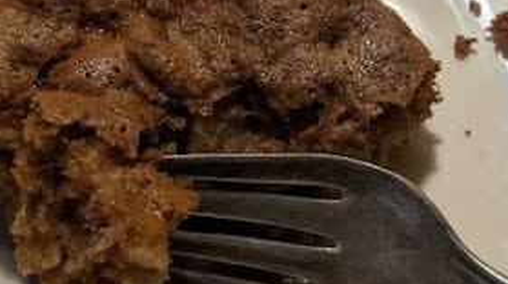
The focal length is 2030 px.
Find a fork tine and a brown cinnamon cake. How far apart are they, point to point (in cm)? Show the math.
Fork tine: pixel (261, 168), depth ≈ 31.6 cm
Brown cinnamon cake: pixel (121, 44), depth ≈ 32.5 cm
Offset across the image ≈ 3.0 cm
Depth offset = 32.5 - 31.6 = 0.9 cm
Straight-line distance = √(offset across the image² + depth offset²) = √(3.0² + 0.9²) = 3.1 cm
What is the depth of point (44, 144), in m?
0.311
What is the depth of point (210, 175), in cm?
31.7
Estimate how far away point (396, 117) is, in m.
0.326
